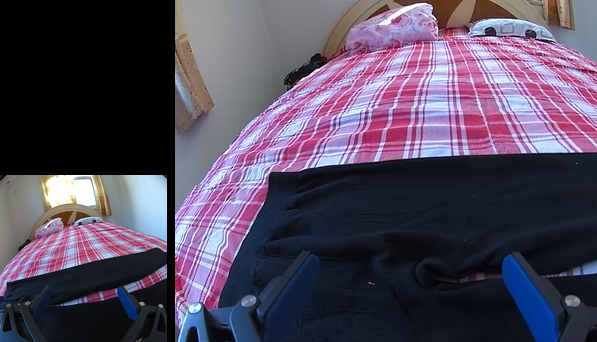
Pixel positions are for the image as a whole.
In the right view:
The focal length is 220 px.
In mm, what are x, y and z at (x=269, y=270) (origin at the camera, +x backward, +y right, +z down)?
(-186, -120, 96)

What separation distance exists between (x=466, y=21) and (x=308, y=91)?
4.244 ft

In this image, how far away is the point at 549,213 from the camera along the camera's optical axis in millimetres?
160

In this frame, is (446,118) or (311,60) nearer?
(446,118)

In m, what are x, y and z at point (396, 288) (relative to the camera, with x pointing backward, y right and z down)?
(-0.149, 0.006, 0.087)

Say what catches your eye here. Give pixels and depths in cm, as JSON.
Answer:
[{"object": "red-and-white plaid cover", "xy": [451, 106], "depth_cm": 37.5}, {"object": "pink floral pillow", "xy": [393, 26], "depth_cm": 102.6}, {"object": "bunched crotch", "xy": [434, 273], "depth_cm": 15.0}, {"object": "black knit pants", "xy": [488, 203], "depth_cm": 19.6}]

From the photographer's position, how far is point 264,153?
40.7 cm

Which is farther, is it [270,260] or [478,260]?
[270,260]

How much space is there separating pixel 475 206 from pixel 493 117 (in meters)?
0.196

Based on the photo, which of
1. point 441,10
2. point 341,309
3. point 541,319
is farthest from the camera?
point 441,10

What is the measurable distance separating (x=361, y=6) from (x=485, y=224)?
5.683 feet

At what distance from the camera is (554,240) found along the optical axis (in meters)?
0.134

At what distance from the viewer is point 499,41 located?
35.52 inches

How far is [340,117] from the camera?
429 millimetres

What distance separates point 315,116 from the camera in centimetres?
48.5

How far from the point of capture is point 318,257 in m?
0.188

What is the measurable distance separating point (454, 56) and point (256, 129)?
68.8 centimetres

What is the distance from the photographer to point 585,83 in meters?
0.406
